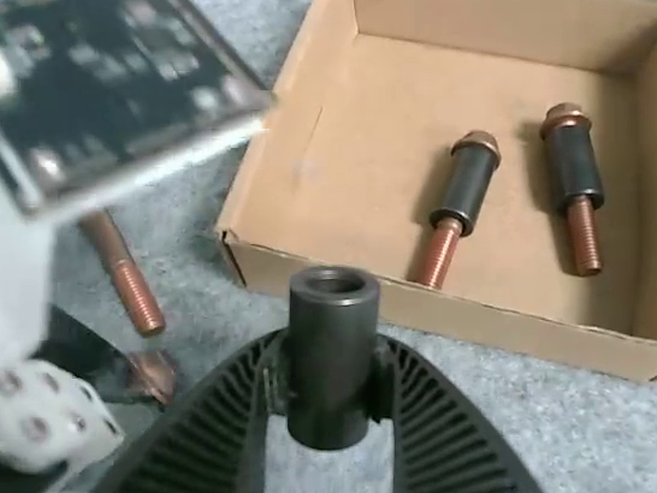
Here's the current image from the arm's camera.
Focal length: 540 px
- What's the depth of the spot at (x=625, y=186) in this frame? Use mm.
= 214
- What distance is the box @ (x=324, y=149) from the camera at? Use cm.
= 23.2
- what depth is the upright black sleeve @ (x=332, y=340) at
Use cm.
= 10.8
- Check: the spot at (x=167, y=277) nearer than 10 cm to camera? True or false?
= false
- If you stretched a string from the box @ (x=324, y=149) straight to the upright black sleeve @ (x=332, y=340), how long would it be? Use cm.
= 13.8
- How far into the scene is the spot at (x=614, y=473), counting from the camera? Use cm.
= 16.3
